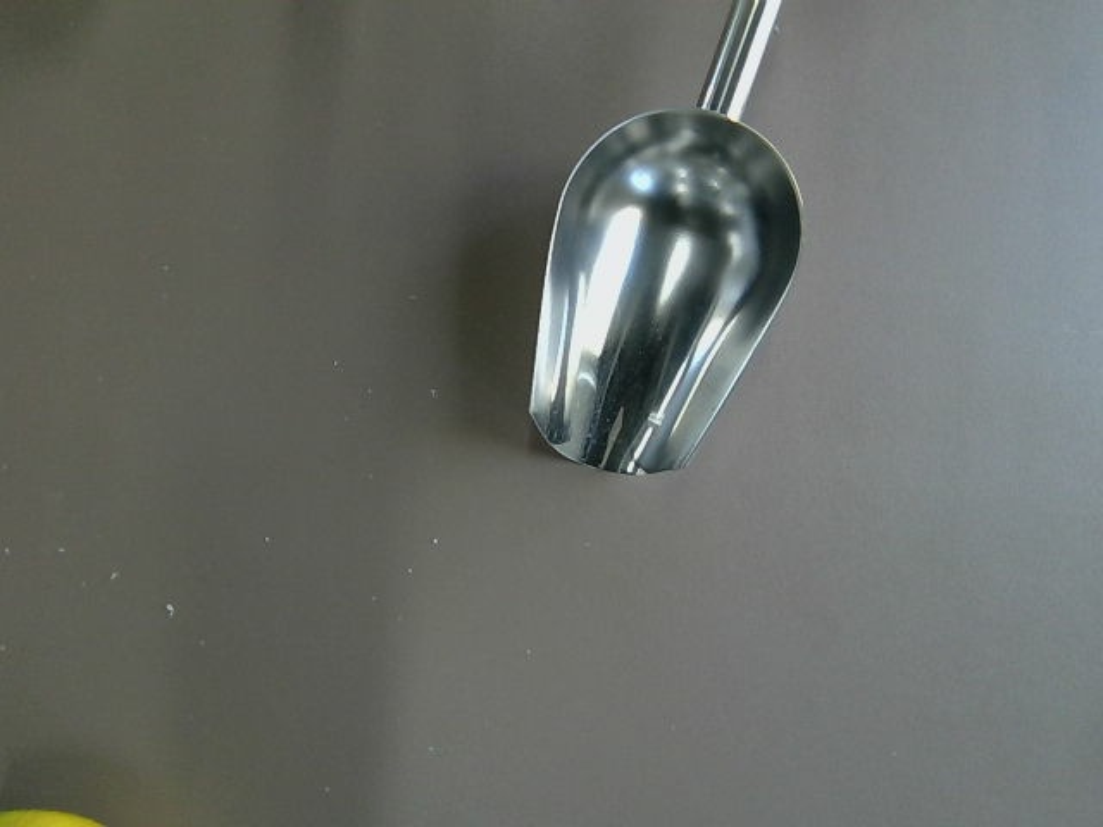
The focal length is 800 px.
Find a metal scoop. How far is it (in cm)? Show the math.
Pixel: (676, 240)
Opposite edges: (631, 472), (705, 85)
Apparent size = sqrt((705 - 631)^2 + (472 - 85)^2) = 394 px
Actual size: about 15.8 cm
Distance = focal length * actual size / apparent size = 800 * 15.8 / 394 = 32.1 cm
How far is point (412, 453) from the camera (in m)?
0.341
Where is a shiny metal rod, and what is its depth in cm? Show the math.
Pixel: (741, 50)
Opposite edges: (717, 46), (760, 61)
Apparent size = sqrt((760 - 717)^2 + (61 - 46)^2) = 46 px
Actual size: about 1.7 cm
Distance = focal length * actual size / apparent size = 800 * 1.7 / 46 = 29.6 cm
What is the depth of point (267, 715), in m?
0.332
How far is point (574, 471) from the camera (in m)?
0.344
